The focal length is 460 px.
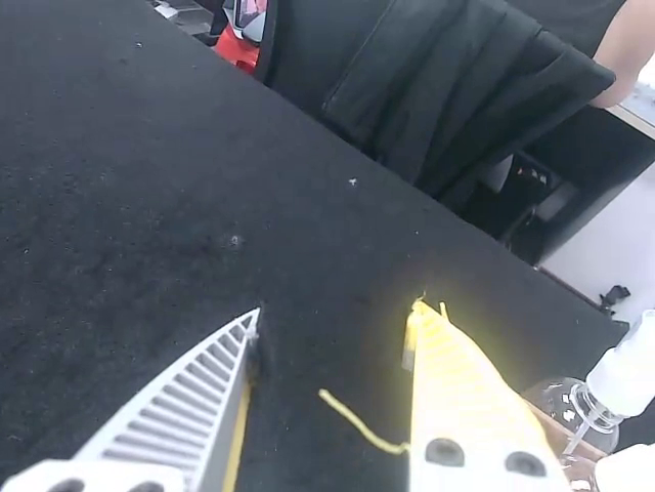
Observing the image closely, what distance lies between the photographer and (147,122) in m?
0.385

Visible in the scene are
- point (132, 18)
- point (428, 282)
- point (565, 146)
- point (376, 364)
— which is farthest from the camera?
point (565, 146)

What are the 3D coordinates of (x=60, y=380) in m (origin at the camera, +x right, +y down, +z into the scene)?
(-0.121, 0.066, 0.222)

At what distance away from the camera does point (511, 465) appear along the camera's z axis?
0.075 m

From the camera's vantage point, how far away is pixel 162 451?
0.079m

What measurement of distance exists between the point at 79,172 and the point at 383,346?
0.237 metres

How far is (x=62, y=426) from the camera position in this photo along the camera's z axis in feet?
0.685

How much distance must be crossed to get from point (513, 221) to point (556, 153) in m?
0.283

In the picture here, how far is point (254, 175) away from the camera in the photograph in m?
0.391

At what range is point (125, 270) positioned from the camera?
27.8 cm

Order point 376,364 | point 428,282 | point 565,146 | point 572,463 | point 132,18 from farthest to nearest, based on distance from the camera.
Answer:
point 565,146
point 132,18
point 428,282
point 376,364
point 572,463

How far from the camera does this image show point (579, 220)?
5.710 ft

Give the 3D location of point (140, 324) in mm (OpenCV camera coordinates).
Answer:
(-96, 46, 257)

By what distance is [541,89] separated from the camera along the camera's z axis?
1.677 feet

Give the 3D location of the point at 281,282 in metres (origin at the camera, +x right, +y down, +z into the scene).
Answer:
(-0.023, 0.029, 0.320)

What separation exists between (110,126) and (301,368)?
238 mm

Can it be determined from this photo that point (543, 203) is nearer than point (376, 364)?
No

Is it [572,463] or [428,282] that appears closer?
[572,463]

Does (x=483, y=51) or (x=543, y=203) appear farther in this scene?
(x=543, y=203)

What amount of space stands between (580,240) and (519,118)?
4.706ft

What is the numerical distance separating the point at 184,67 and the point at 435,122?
0.959 feet

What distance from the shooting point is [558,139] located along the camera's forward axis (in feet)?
5.467

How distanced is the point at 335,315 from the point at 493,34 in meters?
0.366
